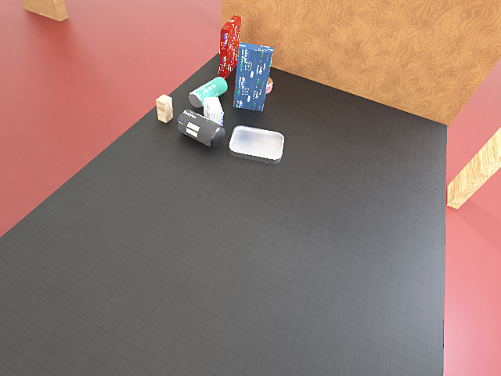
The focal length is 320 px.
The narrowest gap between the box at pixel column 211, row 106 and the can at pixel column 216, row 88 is 1.8 centimeters.
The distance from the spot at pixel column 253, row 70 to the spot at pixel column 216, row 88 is 14.5 centimeters.
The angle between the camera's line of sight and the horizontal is 49 deg.
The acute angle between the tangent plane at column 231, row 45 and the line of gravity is 0 deg.
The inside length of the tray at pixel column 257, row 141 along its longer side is 14.0 centimeters.
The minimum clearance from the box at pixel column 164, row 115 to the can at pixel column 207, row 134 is 5.6 centimeters.
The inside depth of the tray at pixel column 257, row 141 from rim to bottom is 1.3 centimeters.
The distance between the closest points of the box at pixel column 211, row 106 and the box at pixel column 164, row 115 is 9.4 centimeters.
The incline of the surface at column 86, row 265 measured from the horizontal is 0 deg.
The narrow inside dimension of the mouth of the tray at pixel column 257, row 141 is 10.9 centimeters.
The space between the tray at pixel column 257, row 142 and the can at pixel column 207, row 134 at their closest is 2.0 centimeters.
